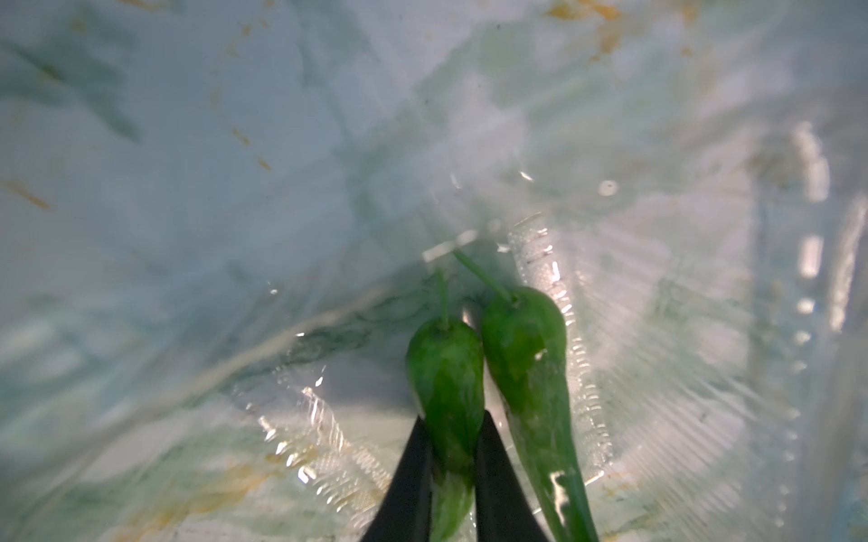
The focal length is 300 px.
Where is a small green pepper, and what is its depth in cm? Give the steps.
Position in the image: (444, 352)
Endpoints: (419, 409), (483, 401)
Size in the image = √((483 − 419)² + (409 − 401)²) = 64 px
Actual size ≈ 1.7 cm
Distance = focal length × actual size ÷ size in the image = 300 × 1.7 ÷ 64 = 8.0 cm
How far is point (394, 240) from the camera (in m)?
0.079
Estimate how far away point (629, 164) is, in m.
0.087
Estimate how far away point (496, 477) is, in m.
0.068
